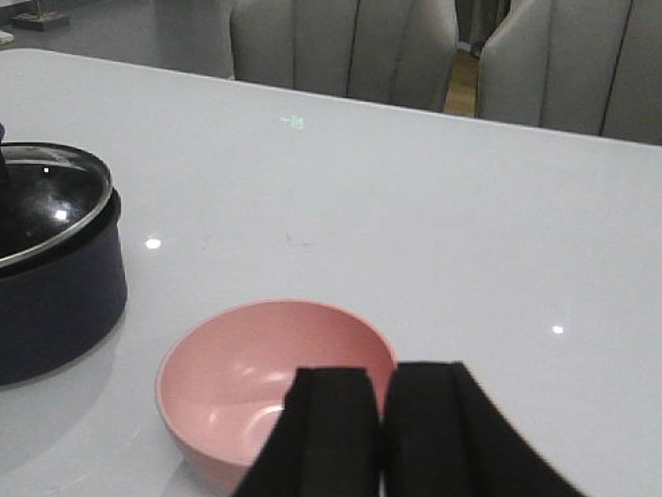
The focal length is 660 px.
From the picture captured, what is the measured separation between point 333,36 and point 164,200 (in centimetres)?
89.1

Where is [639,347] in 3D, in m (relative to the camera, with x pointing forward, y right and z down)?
(0.488, 0.231, 0.074)

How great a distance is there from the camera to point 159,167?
0.734 metres

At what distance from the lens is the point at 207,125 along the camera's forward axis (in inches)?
33.12

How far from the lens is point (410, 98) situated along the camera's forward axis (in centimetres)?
134.9

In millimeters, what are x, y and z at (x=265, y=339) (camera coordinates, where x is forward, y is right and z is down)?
(426, -42, 58)

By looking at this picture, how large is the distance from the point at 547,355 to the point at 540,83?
2.942 ft

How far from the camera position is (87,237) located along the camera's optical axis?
449 mm

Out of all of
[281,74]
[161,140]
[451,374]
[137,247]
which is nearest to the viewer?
[451,374]

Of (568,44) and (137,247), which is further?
(568,44)

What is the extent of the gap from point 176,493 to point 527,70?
1073 mm

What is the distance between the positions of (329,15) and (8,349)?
3.821ft

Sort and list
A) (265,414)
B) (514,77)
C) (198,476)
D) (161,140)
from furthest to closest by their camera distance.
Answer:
(514,77) → (161,140) → (265,414) → (198,476)

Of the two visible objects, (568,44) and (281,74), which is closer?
(568,44)

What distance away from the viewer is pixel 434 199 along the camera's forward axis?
685mm

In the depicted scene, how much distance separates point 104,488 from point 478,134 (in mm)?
624

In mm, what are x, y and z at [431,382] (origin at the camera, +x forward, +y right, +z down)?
(108, 17, 22)

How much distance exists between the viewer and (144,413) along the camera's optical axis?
42.6cm

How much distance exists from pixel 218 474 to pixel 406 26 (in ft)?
3.853

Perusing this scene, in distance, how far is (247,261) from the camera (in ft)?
1.892

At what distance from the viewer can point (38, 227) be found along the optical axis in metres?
0.436

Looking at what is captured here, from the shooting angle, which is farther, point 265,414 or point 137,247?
point 137,247

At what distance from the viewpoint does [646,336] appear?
0.499m
